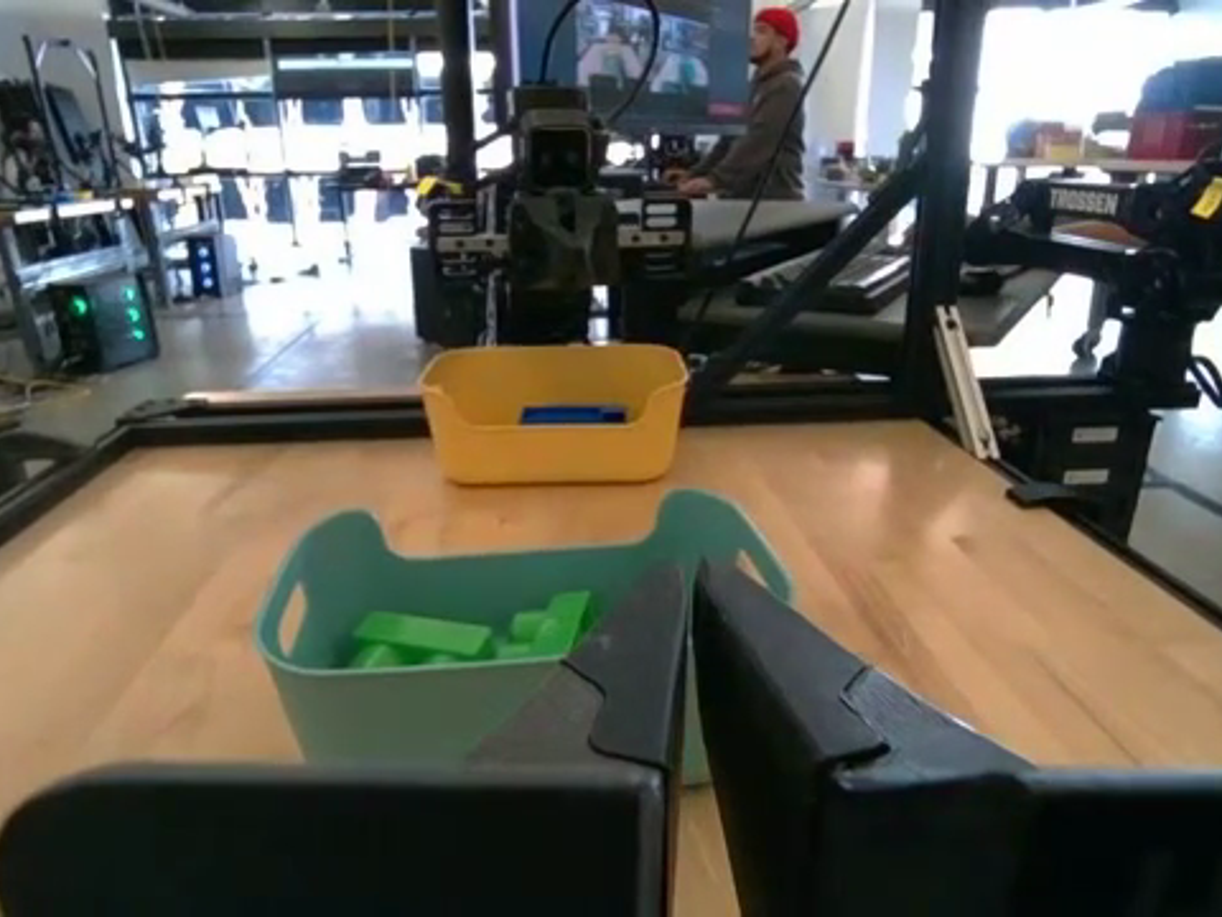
### With the yellow bin seen at x=487, y=383 as the destination, does the green block seen at x=418, y=635 travel closer to the camera or farther from the camera?
farther

### In the frame, which way do you look from the yellow bin seen at x=487, y=383 to find the green block seen at x=418, y=635: down or up?
down

### Tell me which way the green block seen at x=418, y=635 should move sideways to be centred in the frame.
right

